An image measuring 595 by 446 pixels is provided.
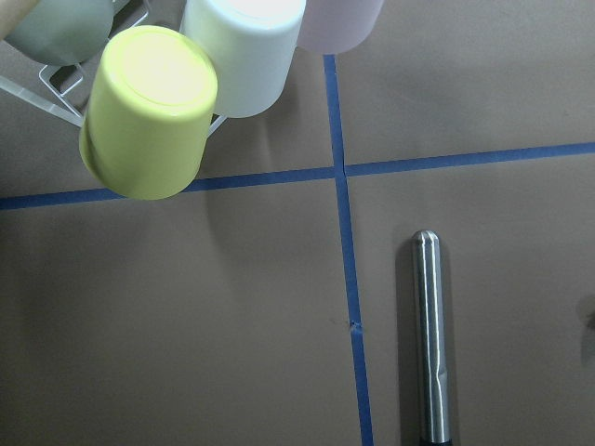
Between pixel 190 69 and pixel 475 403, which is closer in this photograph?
pixel 190 69

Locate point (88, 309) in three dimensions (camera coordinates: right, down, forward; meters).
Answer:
(-0.173, 0.070, 0.358)

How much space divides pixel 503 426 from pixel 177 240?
12.77 inches

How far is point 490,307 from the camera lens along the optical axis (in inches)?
14.75

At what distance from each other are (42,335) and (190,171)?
8.30 inches

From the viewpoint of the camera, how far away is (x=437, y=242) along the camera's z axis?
1.167ft

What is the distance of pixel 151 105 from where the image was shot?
209 mm

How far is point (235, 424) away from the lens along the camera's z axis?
36.4 cm

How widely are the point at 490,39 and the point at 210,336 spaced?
35.1 cm

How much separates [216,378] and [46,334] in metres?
0.14

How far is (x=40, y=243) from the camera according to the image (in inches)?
14.03

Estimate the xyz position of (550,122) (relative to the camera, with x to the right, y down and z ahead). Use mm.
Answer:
(221, -91, 377)

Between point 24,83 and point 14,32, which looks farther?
point 24,83

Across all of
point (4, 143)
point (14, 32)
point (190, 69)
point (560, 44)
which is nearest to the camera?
point (190, 69)

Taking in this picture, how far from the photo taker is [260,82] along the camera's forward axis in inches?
9.93

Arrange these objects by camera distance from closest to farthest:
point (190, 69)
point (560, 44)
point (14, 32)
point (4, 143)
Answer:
point (190, 69) < point (14, 32) < point (4, 143) < point (560, 44)

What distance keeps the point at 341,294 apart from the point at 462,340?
0.11 meters

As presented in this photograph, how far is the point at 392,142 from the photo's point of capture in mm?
371

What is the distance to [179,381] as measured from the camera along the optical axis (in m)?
0.36

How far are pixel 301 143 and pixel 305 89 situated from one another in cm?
4.6

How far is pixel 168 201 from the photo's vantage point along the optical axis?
362 millimetres

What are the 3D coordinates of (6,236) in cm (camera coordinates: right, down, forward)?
(-24.1, 0.9, 35.5)
